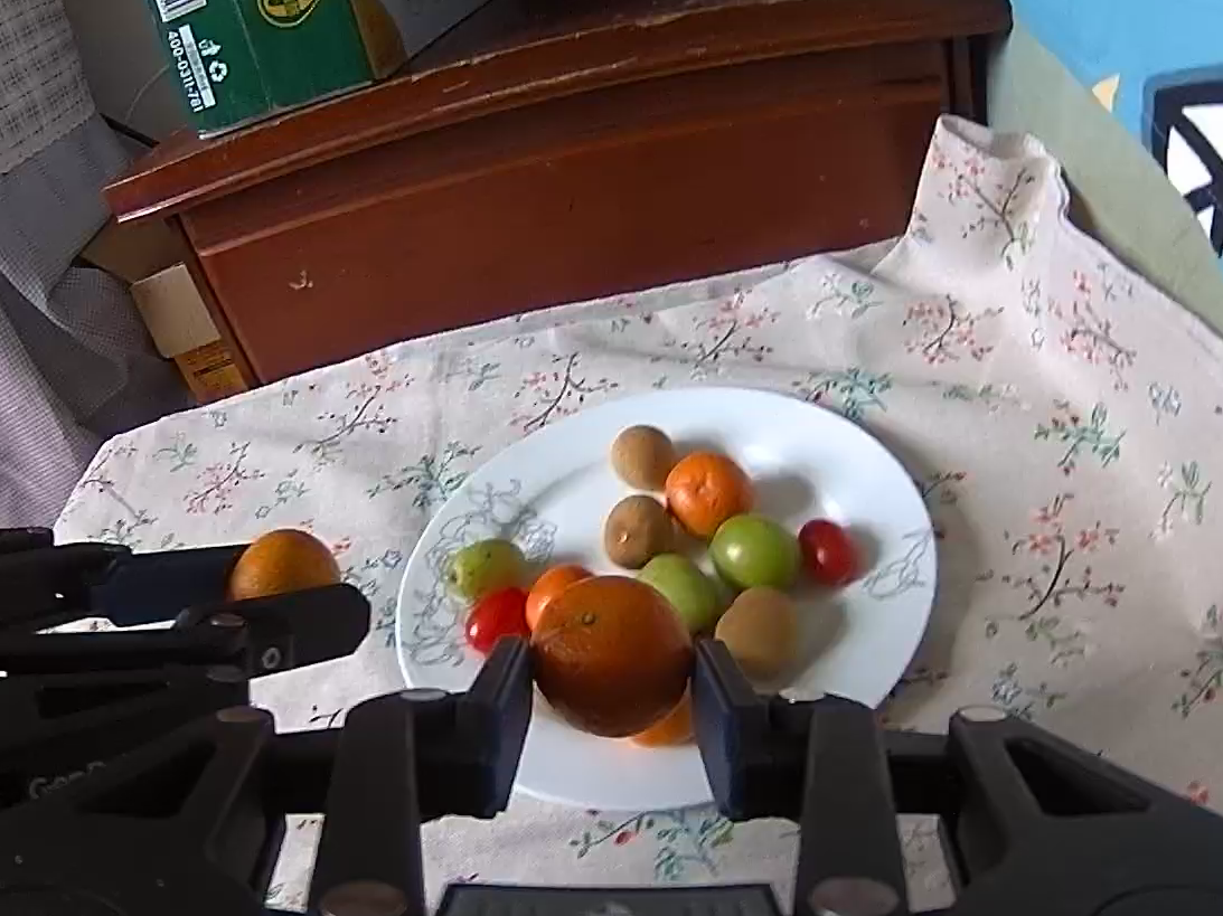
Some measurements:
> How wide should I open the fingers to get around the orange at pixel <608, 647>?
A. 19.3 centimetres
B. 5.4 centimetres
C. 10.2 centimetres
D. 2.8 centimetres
D
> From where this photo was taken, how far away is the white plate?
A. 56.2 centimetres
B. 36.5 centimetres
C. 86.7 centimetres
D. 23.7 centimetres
B
